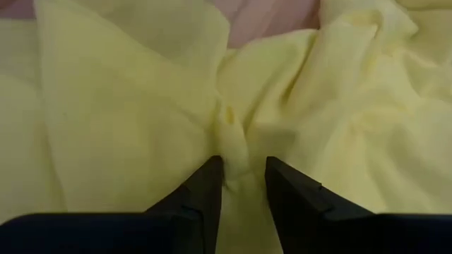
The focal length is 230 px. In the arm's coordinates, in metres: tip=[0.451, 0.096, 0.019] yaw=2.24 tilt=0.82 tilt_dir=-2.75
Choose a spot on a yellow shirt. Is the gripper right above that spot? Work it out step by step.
Yellow shirt: at (238, 172)
Where the gripper would land: (248, 169)
Error right in the picture ≈ -0.005 m
Error up in the picture ≈ -0.001 m
Picture right, in the arm's axes = (cos(yaw), sin(yaw)) = (cos(2.24), sin(2.24)) = (-0.620, 0.784)
Picture up, in the arm's axes = (-sin(yaw), cos(yaw)) = (-0.784, -0.620)
Move = error right · picture right + error up · picture up = -0.005 · (-0.620, 0.784) + (-0.001) · (-0.784, -0.620) = (0.004, -0.003) m
Goal = tip + move = (0.451, 0.096) + (0.004, -0.003) = (0.455, 0.093) m
Distance to move = √(0.004² + (-0.003)²) = 0.005 m
Lined up (within 0.02 m)? 0.005 < 0.02, so yes
